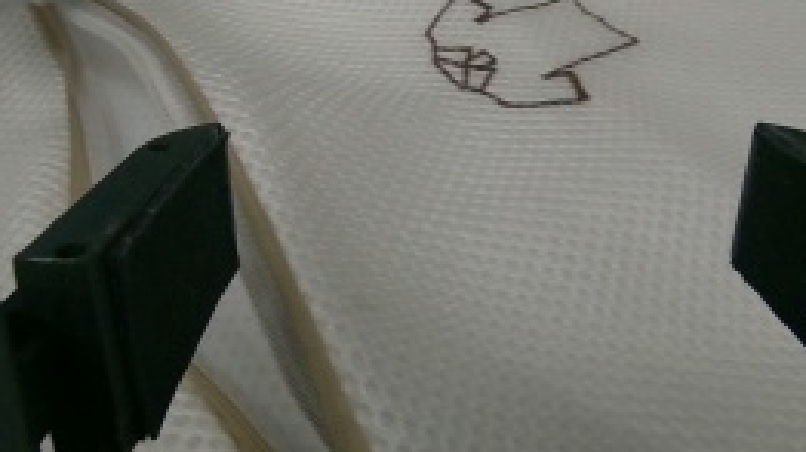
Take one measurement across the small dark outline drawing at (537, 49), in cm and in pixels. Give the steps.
True size ≈ 5.8 cm
Edge pixels: (431, 47), (613, 52)
Size in pixels = √((613 − 431)² + (52 − 47)²) = 182 px
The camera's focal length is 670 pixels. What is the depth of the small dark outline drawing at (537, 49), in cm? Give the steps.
Depth = focal length × true size / size in pixels = 670 × 5.8 / 182 = 21.4 cm
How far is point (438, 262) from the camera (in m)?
0.15
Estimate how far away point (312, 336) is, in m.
0.14
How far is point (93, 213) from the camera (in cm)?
7.3
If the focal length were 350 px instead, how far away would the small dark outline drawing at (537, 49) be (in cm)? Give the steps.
Depth = focal length × true size / size in pixels = 350 × 5.8 / 182 = 11.2 cm
